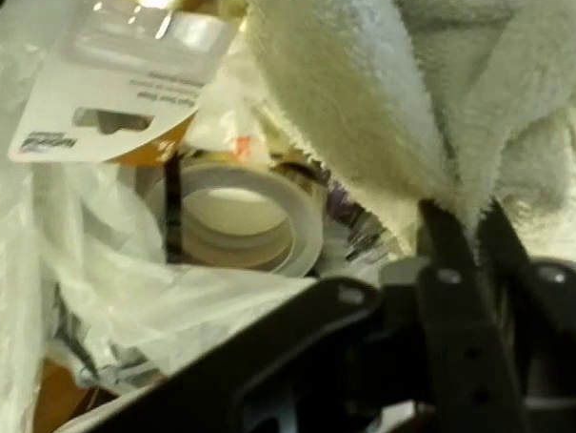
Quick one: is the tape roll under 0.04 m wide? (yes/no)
no
